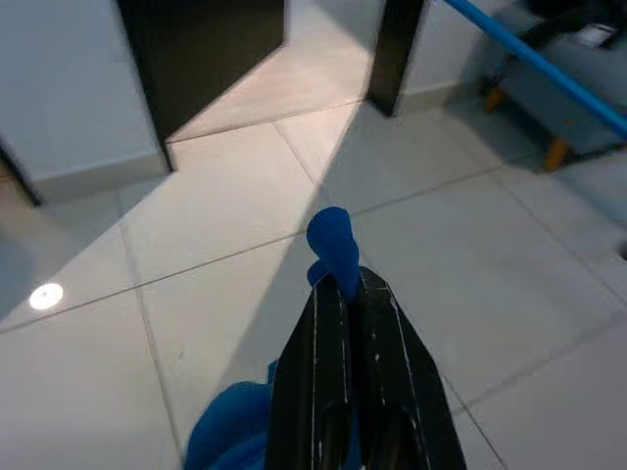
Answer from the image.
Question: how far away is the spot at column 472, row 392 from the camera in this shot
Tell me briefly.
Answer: The depth is 85.1 centimetres.

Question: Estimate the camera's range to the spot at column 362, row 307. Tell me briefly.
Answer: I'd estimate 8.3 centimetres.

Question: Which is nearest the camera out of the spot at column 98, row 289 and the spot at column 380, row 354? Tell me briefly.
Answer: I'd say the spot at column 380, row 354.

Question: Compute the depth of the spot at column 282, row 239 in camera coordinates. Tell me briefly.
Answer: Depth: 107.0 centimetres.

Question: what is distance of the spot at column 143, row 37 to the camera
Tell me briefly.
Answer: 93.3 centimetres or so.

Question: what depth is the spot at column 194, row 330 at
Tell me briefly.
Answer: Maybe 90.2 centimetres.

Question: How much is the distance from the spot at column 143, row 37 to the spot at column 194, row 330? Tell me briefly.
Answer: Approximately 69.0 centimetres.

